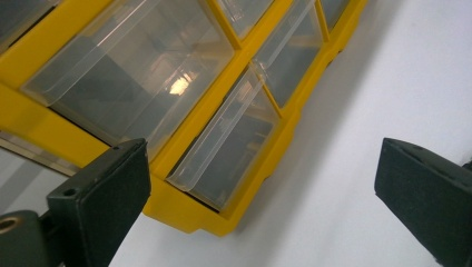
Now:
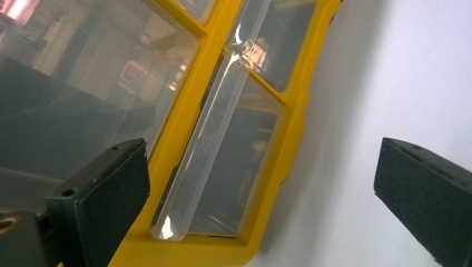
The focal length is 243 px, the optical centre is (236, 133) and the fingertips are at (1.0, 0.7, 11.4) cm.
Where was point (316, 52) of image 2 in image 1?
[312, 86]
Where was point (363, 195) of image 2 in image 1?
[329, 195]
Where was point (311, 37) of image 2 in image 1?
[310, 73]
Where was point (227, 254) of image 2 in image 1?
[213, 220]
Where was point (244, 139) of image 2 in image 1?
[242, 139]
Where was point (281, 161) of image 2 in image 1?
[267, 162]
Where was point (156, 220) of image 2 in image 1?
[173, 171]
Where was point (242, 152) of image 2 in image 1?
[237, 150]
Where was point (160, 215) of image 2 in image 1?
[178, 168]
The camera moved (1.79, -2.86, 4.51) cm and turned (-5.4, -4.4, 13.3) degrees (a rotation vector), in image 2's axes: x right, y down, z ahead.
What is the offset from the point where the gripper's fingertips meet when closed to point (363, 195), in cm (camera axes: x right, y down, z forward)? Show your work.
Match in image 1: (329, 195)
Lens distortion: small
Corrected for the turn = (329, 195) rotated by (5.4, 4.4, -13.3) degrees = (359, 148)
Parallax in y = 148 - 195 = -47 px
Pixels from centre = 148 - 133 = 15 px
Depth = (focal length * move down - pixels from centre * move ahead) / parallax = (243 * (-2.86) - 15 * 4.51) / (-47) = (-694.98 - 67.65) / (-47) = -762.63 / (-47) = 16.2 cm
Right of the camera = (x - centre x) * depth / focal length = (363 - 236) * 16.2 / 243 = 8.5 cm
Down from the camera = (y - centre y) * depth / focal length = (195 - 133) * 16.2 / 243 = 4.1 cm
From the fingertips = (right, down, depth) - fingertips = (8.5, 4.1, 16.2) - (1.0, 0.7, 11.4) = (7.5, 3.4, 4.8) cm
Between the fingers? no
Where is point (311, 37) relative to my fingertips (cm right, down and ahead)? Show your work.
Match in image 1: (310, 73)
Lens distortion: small
Corrected for the turn = (310, 73) rotated by (5.4, 4.4, -13.3) degrees = (314, 28)
Parallax in y = 28 - 37 = -9 px, too small to triangulate
Depth: about 22.2 cm
Right of the camera = (x - centre x) * depth / focal length = (311 - 236) * 22.2 / 243 = 6.9 cm
Down from the camera = (y - centre y) * depth / focal length = (37 - 133) * 22.2 / 243 = -8.8 cm
From the fingertips = (right, down, depth) - fingertips = (6.9, -8.8, 22.2) - (1.0, 0.7, 11.4) = (5.9, -9.5, 10.8) cm
Between the fingers? no
